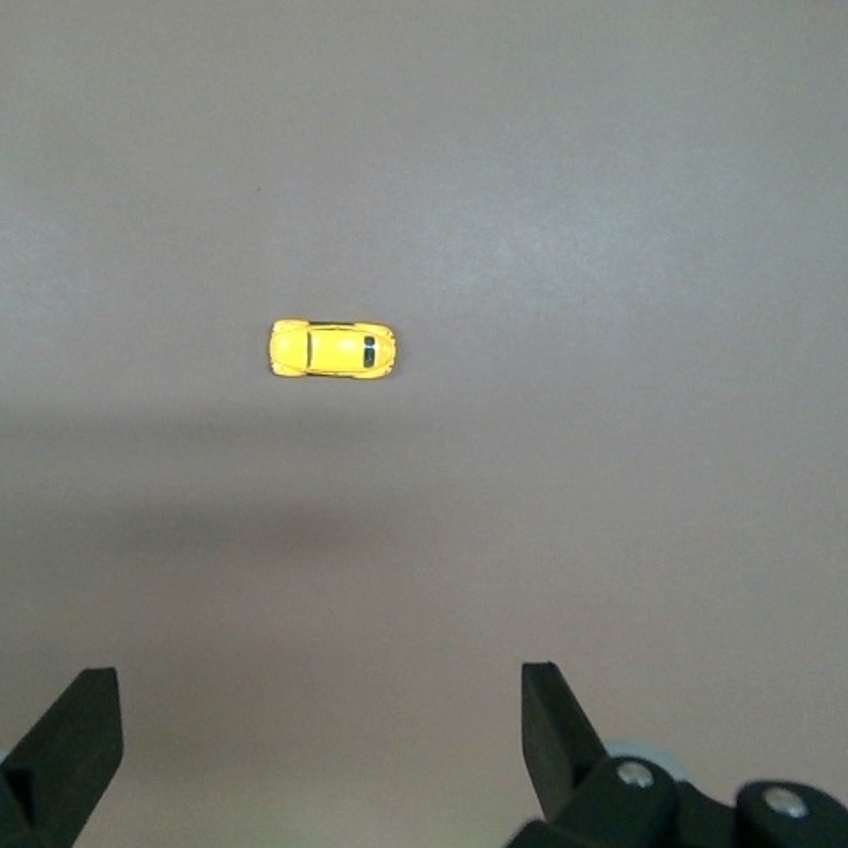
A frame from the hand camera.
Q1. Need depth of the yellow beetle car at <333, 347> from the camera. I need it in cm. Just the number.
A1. 55.6

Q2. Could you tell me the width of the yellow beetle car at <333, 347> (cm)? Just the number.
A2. 4.3

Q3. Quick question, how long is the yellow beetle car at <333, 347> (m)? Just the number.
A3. 0.105

